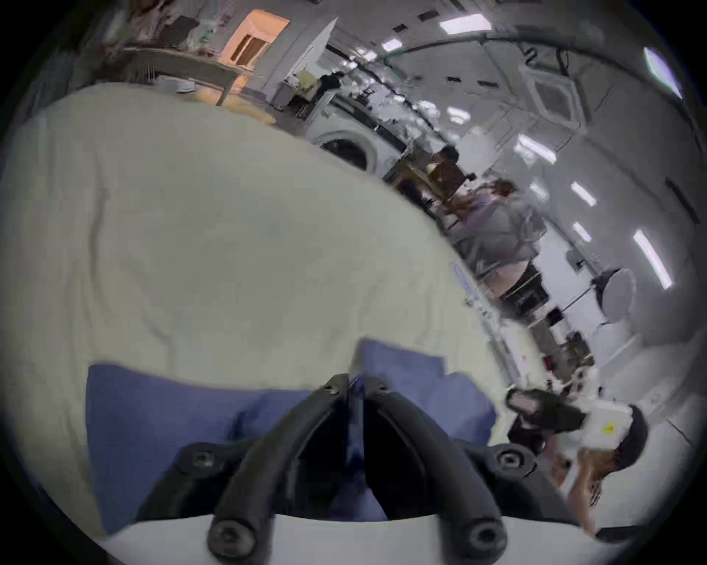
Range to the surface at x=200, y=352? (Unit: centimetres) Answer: 12.4cm
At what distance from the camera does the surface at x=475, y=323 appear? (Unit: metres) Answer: 0.545m
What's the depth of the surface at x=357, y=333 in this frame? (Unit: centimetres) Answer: 24.1cm
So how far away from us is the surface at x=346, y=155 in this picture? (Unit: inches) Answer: 45.8in
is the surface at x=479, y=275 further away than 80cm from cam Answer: Yes
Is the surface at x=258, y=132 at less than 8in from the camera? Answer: No
